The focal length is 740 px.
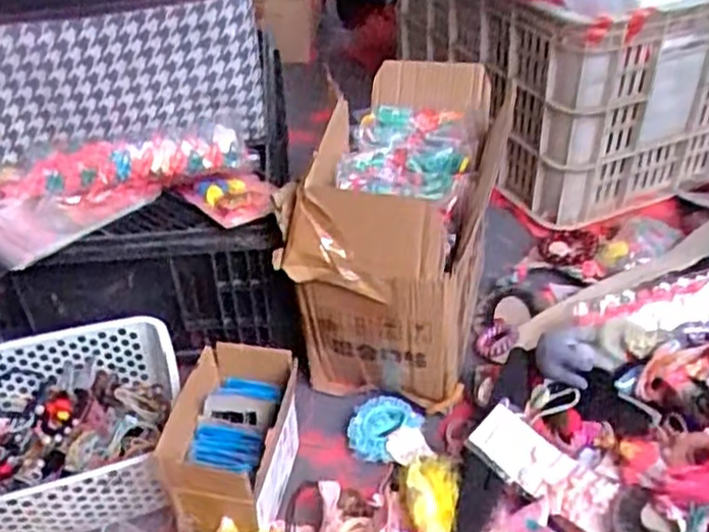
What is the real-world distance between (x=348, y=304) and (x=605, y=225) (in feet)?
1.628

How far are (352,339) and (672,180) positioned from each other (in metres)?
0.594

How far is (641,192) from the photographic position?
1057 mm

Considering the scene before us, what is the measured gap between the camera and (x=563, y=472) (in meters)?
0.687

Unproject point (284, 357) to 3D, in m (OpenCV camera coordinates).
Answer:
(-0.065, 0.086, 0.694)

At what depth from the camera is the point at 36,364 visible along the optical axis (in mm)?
785

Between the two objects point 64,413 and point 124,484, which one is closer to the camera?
point 124,484

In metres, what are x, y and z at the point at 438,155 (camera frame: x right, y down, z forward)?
(0.089, -0.117, 0.779)

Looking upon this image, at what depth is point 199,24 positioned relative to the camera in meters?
0.806

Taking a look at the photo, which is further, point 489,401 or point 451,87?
point 451,87

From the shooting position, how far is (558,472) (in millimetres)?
688

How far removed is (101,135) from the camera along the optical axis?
84.4 centimetres

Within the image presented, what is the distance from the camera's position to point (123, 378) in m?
0.820

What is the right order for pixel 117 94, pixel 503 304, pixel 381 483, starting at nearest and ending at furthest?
pixel 381 483, pixel 117 94, pixel 503 304

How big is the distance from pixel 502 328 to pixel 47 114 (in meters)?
0.575

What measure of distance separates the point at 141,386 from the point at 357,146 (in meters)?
0.362

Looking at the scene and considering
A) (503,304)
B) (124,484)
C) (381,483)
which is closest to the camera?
(124,484)

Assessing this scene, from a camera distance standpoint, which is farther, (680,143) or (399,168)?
(680,143)

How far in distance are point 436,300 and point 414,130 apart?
23.5 centimetres

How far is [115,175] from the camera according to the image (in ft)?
2.525

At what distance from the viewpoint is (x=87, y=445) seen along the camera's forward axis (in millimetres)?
719

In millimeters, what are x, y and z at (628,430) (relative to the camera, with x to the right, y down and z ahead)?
(266, 160, 719)

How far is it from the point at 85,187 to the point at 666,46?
0.698 metres
